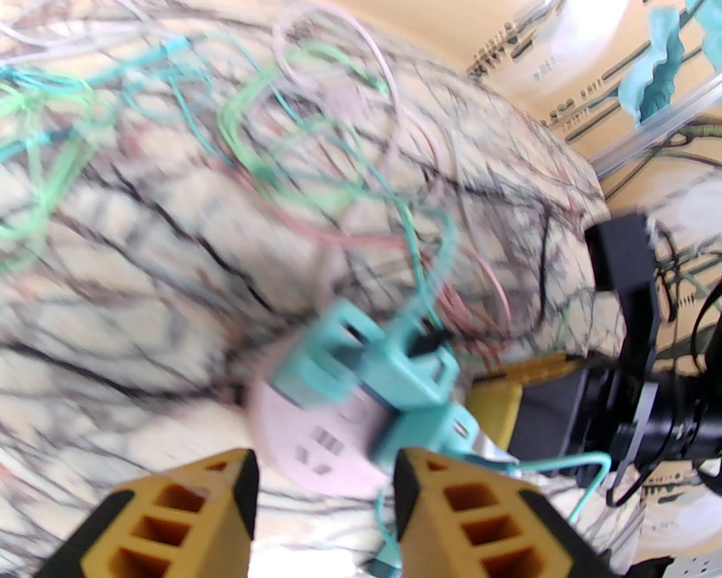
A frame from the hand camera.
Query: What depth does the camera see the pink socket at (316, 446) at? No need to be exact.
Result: 17cm or so.
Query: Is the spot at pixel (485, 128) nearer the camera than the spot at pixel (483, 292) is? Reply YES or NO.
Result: NO.
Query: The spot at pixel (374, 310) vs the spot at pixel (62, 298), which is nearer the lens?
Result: The nearer one is the spot at pixel (62, 298).
